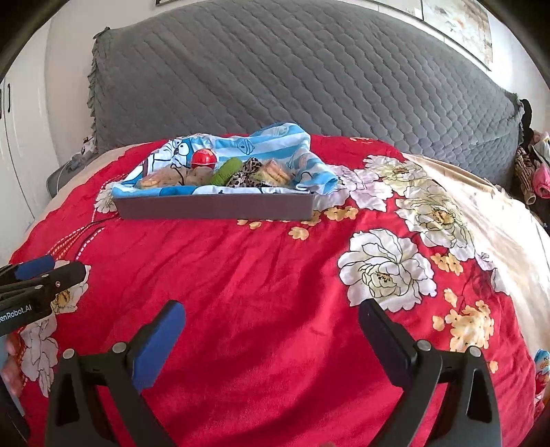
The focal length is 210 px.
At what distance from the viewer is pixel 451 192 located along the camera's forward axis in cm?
38.2

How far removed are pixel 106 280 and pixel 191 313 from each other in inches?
5.10

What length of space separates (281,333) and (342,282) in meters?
0.072

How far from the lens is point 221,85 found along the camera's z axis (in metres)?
0.508

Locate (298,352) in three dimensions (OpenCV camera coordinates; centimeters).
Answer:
(1.7, 8.1, 13.6)

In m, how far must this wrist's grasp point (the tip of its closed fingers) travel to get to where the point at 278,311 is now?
0.041

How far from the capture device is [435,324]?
0.129 m

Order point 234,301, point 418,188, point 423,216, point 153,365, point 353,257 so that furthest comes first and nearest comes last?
point 418,188 → point 423,216 → point 353,257 → point 234,301 → point 153,365

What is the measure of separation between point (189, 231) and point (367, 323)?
221 mm

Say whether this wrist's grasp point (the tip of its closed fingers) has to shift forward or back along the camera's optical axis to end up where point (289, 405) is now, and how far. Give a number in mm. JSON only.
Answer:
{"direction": "back", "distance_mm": 24}

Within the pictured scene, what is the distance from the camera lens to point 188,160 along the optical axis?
397 millimetres

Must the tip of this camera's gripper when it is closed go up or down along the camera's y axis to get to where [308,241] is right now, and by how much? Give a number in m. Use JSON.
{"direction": "up", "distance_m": 0.034}

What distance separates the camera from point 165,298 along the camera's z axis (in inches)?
6.66

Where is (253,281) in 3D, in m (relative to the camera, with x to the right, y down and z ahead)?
(-0.019, 0.038, 0.190)

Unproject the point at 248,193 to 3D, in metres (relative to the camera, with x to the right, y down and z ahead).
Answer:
(-0.031, -0.054, 0.239)

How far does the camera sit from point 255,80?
504 mm

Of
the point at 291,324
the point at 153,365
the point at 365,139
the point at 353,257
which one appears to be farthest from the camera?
the point at 365,139

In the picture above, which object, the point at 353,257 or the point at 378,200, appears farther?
the point at 378,200

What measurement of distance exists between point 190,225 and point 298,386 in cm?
21.8

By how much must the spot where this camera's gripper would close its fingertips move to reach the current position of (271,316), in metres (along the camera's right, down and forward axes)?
(-0.004, 0.025, 0.031)

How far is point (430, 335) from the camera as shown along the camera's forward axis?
0.401ft

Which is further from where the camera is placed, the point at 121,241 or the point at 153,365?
the point at 121,241

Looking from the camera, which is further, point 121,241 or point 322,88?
point 322,88

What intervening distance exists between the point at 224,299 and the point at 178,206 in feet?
0.488

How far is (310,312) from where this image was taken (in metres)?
0.158

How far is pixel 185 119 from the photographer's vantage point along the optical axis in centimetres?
56.5

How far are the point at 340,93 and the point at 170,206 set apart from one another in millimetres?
596
